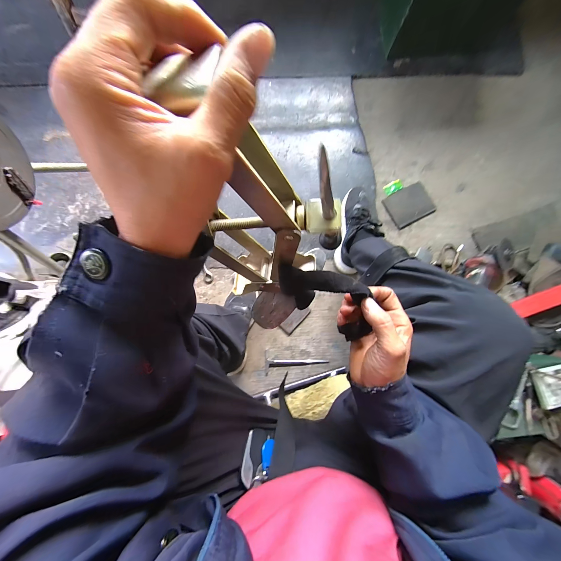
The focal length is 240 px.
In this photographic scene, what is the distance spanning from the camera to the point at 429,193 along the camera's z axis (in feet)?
2.53

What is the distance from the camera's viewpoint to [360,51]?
76.2 cm

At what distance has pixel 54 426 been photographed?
158 mm

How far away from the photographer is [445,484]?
23.7 centimetres

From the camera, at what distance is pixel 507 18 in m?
0.69

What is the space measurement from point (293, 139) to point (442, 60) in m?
0.52

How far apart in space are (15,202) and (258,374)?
60.5 centimetres

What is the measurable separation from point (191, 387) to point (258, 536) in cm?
15.2

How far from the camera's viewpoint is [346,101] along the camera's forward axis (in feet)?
2.51

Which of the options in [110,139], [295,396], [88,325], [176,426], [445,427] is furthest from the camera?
[295,396]

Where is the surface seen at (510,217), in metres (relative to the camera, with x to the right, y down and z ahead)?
(0.699, -0.193, 0.723)

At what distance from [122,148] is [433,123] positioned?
1.00m

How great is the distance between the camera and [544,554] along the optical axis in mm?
198

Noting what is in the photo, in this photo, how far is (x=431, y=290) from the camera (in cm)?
41.1

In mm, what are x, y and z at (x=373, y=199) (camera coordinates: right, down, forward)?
(297, -259, 760)

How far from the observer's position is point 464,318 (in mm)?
337

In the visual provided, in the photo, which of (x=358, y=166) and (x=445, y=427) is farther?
(x=358, y=166)

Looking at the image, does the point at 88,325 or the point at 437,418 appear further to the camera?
the point at 437,418

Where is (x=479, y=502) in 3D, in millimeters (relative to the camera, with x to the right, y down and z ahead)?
(216, 241, 258)

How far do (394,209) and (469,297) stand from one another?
0.49m

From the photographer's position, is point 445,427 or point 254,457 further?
point 254,457

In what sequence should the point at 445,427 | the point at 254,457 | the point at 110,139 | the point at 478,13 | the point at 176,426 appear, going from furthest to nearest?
the point at 478,13
the point at 254,457
the point at 445,427
the point at 176,426
the point at 110,139

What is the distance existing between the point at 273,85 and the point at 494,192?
0.77 metres
